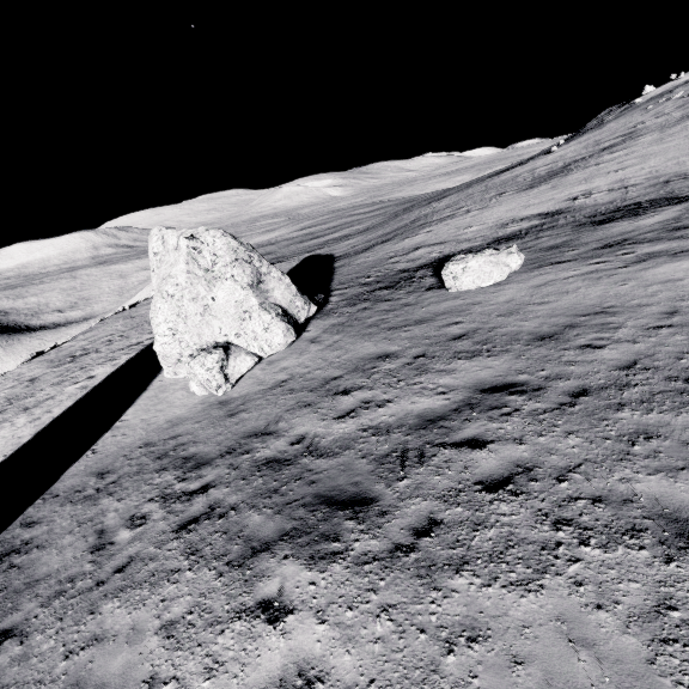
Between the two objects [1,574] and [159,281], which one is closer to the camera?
[1,574]

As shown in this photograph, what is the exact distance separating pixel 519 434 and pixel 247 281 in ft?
37.3

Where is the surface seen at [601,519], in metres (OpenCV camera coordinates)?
(3.23, 2.22, 4.94)

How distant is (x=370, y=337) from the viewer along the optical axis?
43.4 ft

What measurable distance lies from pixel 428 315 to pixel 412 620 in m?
10.4

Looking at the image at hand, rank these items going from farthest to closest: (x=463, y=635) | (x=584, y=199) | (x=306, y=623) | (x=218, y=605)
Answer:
1. (x=584, y=199)
2. (x=218, y=605)
3. (x=306, y=623)
4. (x=463, y=635)

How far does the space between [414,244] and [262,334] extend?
16839 mm

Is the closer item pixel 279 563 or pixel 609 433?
pixel 279 563

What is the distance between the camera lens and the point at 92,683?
16.7ft

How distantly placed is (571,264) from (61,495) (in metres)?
18.3

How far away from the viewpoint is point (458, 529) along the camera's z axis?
531cm

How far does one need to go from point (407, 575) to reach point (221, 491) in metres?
4.68

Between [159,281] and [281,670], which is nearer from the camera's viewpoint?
[281,670]

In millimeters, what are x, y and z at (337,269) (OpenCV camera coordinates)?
(-575, -5673, 29209)

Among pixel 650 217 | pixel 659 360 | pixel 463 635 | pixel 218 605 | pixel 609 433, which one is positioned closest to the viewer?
pixel 463 635

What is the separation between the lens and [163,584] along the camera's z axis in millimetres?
6206

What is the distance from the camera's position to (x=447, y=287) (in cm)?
1531

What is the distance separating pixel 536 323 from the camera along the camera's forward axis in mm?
10580

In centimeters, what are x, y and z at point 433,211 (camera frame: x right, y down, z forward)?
(917, -1388, 4058)

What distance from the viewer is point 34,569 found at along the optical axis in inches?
323

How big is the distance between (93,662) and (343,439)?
5381 millimetres

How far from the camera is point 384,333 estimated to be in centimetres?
1324

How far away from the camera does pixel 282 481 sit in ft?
24.9
